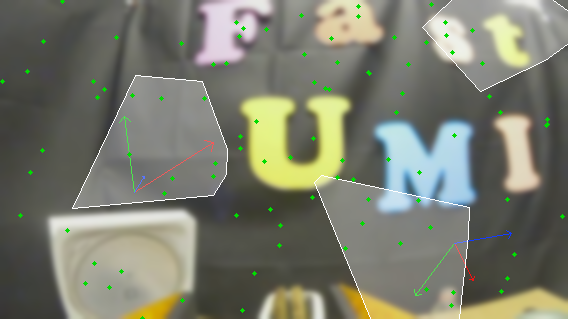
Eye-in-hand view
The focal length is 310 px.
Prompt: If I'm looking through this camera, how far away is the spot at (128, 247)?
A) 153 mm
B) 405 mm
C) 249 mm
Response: B) 405 mm

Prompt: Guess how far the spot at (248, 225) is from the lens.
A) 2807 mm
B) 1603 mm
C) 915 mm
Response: C) 915 mm

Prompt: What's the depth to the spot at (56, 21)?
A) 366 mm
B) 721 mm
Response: B) 721 mm

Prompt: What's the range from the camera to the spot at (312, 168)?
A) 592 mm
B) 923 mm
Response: B) 923 mm

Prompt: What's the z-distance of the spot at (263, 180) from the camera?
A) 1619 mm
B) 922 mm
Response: B) 922 mm

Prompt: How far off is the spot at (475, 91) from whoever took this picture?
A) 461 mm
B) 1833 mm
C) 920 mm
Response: C) 920 mm

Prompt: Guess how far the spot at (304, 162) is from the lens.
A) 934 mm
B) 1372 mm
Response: A) 934 mm

